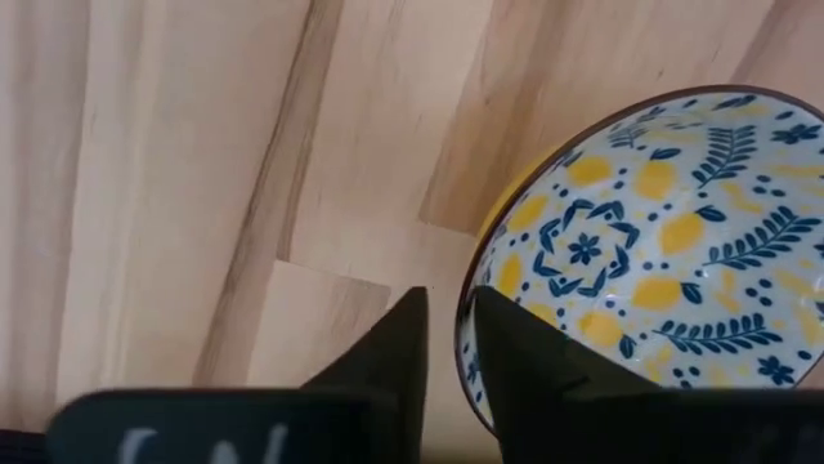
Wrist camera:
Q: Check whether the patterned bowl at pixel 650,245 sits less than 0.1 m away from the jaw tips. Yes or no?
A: Yes.
